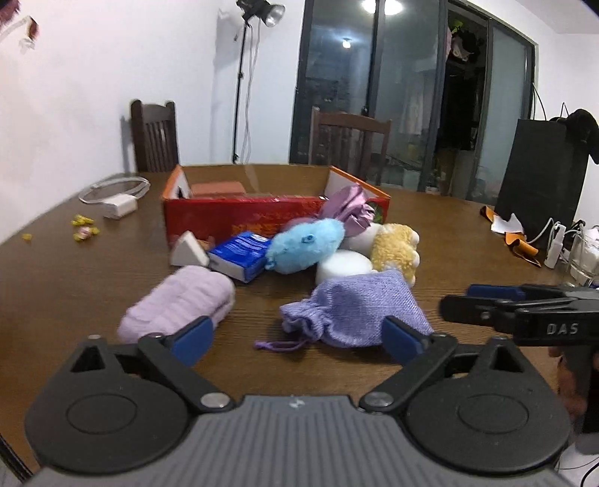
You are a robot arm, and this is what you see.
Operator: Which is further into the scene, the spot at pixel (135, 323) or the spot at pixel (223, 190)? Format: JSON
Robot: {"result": "spot at pixel (223, 190)"}
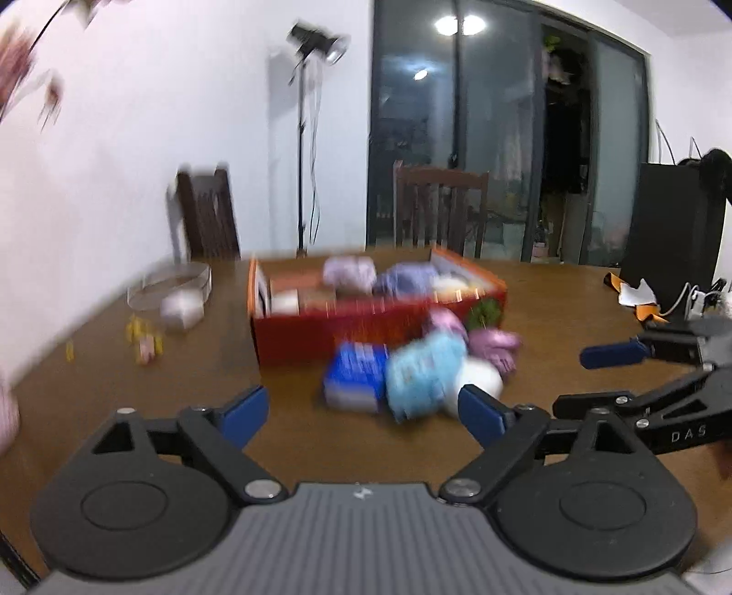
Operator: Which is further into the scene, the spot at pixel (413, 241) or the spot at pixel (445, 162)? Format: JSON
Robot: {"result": "spot at pixel (445, 162)"}
